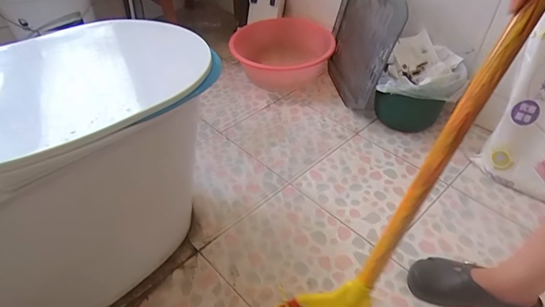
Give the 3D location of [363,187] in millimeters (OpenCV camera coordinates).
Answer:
(246, 93, 995)

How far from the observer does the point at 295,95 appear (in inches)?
51.85

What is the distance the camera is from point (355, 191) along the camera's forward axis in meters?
0.985

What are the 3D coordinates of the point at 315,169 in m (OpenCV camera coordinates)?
(0.123, 0.044, 1.044)

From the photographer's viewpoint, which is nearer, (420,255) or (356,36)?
(420,255)

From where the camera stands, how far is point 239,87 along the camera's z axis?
135.3cm

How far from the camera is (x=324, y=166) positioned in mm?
1053

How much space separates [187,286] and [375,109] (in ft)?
2.581

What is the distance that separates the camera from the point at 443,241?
855mm

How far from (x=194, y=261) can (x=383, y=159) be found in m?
0.600

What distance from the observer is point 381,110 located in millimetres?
1185

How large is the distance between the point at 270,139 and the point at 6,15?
0.957 metres

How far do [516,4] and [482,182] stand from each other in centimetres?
74.5

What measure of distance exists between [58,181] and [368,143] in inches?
33.57

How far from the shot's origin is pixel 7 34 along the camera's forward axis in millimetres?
1351

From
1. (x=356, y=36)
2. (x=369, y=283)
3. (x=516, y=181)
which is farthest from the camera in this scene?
(x=356, y=36)

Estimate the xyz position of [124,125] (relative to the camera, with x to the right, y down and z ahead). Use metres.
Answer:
(-0.212, -0.040, 0.525)

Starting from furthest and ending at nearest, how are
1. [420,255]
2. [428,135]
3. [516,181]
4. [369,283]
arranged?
1. [428,135]
2. [516,181]
3. [420,255]
4. [369,283]

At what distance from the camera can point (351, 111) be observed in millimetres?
1255

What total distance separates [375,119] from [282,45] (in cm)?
45.2

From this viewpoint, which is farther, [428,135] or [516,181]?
[428,135]

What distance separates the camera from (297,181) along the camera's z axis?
3.336ft

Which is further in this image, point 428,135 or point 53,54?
point 428,135
